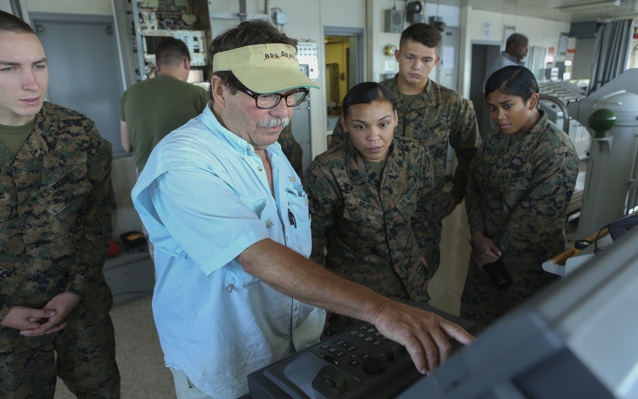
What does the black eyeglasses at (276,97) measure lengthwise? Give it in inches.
roughly 6.2 inches
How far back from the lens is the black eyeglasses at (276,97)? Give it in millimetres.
roughly 1248 millimetres
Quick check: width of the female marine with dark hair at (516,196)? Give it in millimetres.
roughly 354 millimetres
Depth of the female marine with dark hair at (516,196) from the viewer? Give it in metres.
roughly 1.915 metres
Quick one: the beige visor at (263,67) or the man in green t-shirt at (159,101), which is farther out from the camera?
the man in green t-shirt
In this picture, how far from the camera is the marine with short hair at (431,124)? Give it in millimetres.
roughly 2196 millimetres
